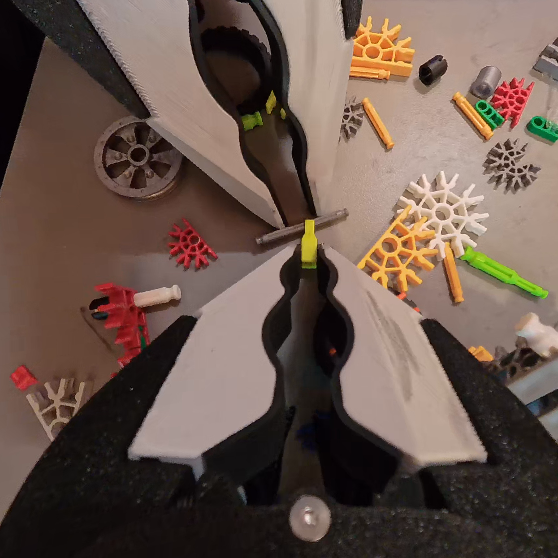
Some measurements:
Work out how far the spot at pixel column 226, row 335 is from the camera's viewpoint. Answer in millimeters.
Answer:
That's 91 mm.
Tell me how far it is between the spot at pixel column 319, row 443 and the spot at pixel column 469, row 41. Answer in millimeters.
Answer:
Around 194 mm, point to point.
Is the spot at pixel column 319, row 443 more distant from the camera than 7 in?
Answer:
No
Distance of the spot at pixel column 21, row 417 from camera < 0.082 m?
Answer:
No
